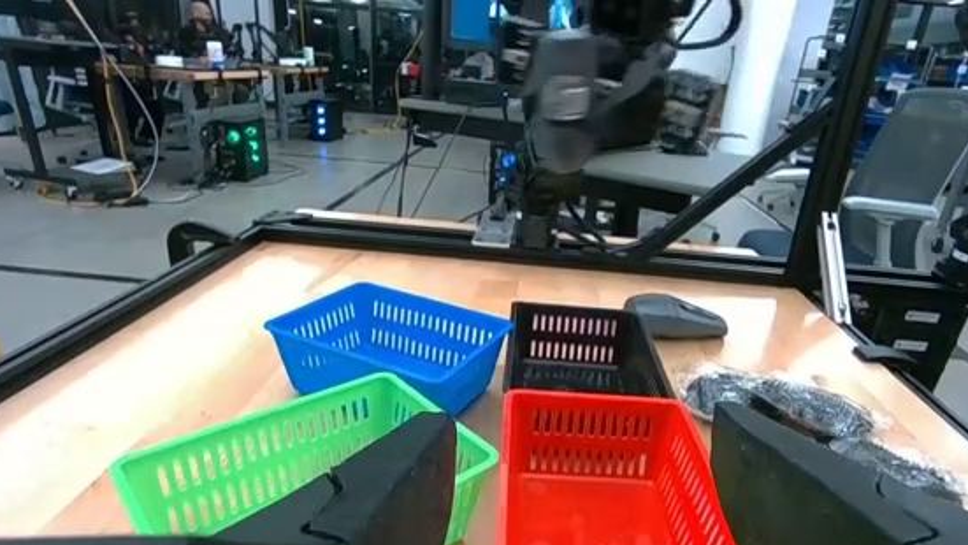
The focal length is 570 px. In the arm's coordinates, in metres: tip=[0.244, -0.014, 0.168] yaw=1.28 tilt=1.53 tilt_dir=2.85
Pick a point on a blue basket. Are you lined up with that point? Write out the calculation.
Blue basket: pixel (369, 331)
Where the gripper would land, going straight down: below the image
Gap right in the image: about -0.141 m
Gap up in the image: about 0.373 m
Image right, in the arm's axes = (cos(yaw), sin(yaw)) = (cos(1.28), sin(1.28)) = (0.287, 0.958)
Image up, in the arm's axes = (-sin(yaw), cos(yaw)) = (-0.958, 0.287)
Move = gap right * image right + gap up * image up = -0.141 * (0.287, 0.958) + 0.373 * (-0.958, 0.287) = (-0.398, -0.028) m
Target = tip + move = (0.244, -0.014) + (-0.398, -0.028) = (-0.154, -0.042) m
Distance to move = sqrt((-0.398)^2 + (-0.028)^2) = 0.399 m
Lined up (within 0.02 m)? 0.399 >= 0.02, so no
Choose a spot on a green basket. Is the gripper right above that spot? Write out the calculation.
Green basket: pixel (197, 482)
Where the gripper would land, going straight down: below the image
Gap right in the image: about -0.170 m
Gap up in the image: about 0.143 m
Image right, in the arm's axes = (cos(yaw), sin(yaw)) = (cos(1.28), sin(1.28)) = (0.287, 0.958)
Image up, in the arm's axes = (-sin(yaw), cos(yaw)) = (-0.958, 0.287)
Move = gap right * image right + gap up * image up = -0.170 * (0.287, 0.958) + 0.143 * (-0.958, 0.287) = (-0.186, -0.122) m
Target = tip + move = (0.244, -0.014) + (-0.186, -0.122) = (0.058, -0.136) m
Distance to move = sqrt((-0.186)^2 + (-0.122)^2) = 0.222 m
Lined up (within 0.02 m)? 0.222 >= 0.02, so no
